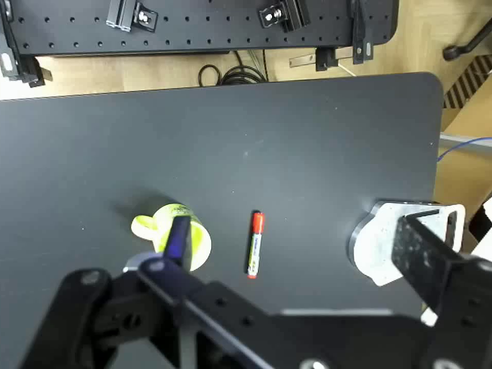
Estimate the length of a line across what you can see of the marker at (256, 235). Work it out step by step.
Physical size ≈ 13.2 cm
Edge pixels: (252, 278), (259, 212)
Size in the image = √((259 - 252)² + (278 - 212)²) = 66 px
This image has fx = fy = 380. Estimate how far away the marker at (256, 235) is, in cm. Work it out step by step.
Distance = focal length · physical size / size in the image = 380 · 13.2 / 66 = 76.0 cm
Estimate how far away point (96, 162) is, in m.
0.604
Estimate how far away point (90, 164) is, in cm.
60.2
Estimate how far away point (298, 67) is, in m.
1.536
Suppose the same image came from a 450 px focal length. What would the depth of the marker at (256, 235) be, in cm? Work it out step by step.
Distance = focal length · physical size / size in the image = 450 · 13.2 / 66 = 90.0 cm
